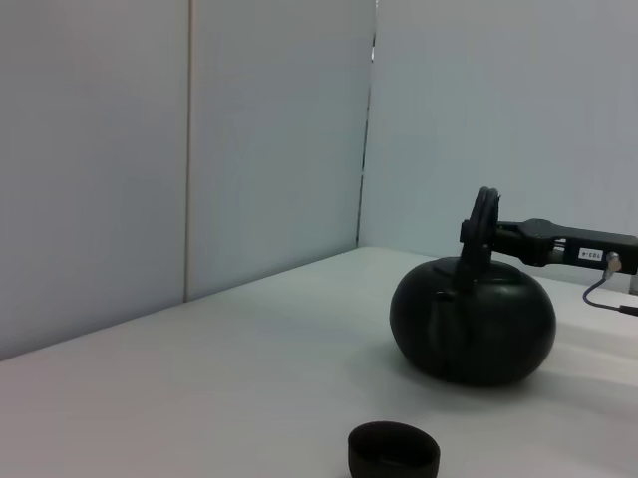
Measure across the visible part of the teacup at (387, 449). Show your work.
True size ≈ 5.1 cm
Edge pixels: (348, 449), (439, 449)
Size in pixels = 439 - 348 = 91 px
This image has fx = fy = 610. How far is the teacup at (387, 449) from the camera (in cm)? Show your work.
Depth = focal length · true size / size in pixels = 610 · 5.1 / 91 = 34.2 cm
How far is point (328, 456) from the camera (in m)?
0.379
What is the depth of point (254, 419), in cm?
41.8
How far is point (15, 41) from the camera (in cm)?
45.7
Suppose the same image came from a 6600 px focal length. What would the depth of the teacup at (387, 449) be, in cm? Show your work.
Depth = focal length · true size / size in pixels = 6600 · 5.1 / 91 = 369.9 cm
